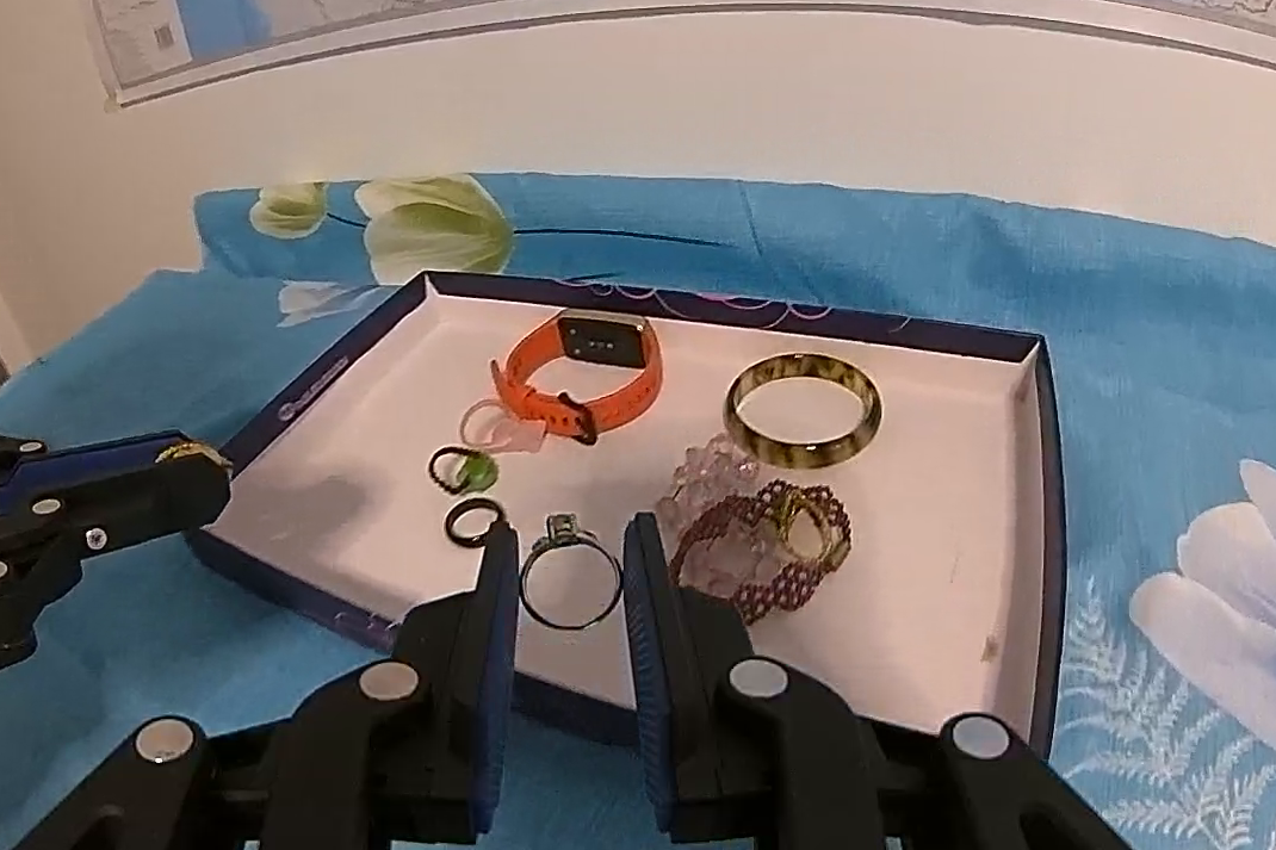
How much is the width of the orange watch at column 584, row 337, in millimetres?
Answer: 67
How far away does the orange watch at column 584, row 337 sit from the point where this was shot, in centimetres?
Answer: 32.3
